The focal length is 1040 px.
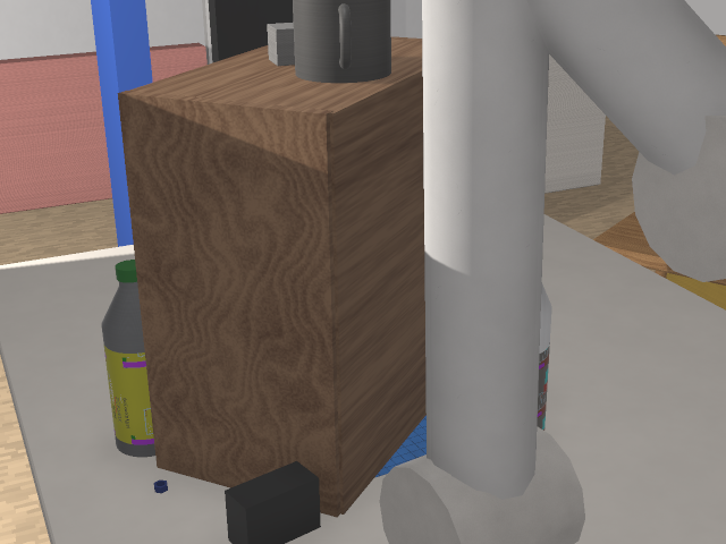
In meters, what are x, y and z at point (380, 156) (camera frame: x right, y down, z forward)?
(0.016, -0.104, 0.936)

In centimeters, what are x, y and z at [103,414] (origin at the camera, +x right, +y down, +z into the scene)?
(-29.2, 16.0, 117.0)

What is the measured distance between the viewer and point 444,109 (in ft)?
2.015

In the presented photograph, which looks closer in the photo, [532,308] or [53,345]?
[532,308]

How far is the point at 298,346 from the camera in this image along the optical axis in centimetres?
93.0

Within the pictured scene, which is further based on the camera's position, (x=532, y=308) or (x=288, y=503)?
(x=288, y=503)

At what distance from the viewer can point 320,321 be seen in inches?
35.81

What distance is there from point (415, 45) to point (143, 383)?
0.458 m

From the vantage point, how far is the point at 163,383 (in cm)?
101.9

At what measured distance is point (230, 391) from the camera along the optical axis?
0.985 meters

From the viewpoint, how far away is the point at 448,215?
0.635 m

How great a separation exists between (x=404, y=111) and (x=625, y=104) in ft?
1.293

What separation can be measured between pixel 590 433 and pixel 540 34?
2.033 feet

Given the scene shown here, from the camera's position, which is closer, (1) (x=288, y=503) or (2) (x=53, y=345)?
(1) (x=288, y=503)

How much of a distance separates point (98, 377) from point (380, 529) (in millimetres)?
455

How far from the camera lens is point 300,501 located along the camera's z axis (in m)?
0.943

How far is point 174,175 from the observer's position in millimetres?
923
